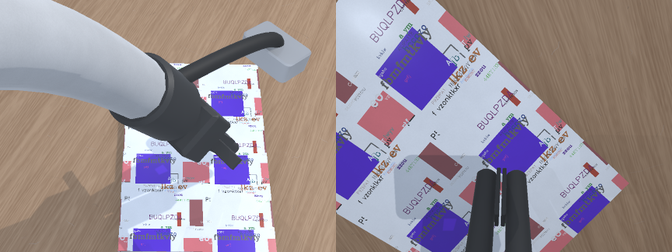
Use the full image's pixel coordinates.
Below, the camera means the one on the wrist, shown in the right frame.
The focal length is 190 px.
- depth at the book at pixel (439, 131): 14 cm
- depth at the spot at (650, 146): 18 cm
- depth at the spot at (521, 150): 15 cm
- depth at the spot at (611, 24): 15 cm
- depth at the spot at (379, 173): 14 cm
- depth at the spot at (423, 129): 14 cm
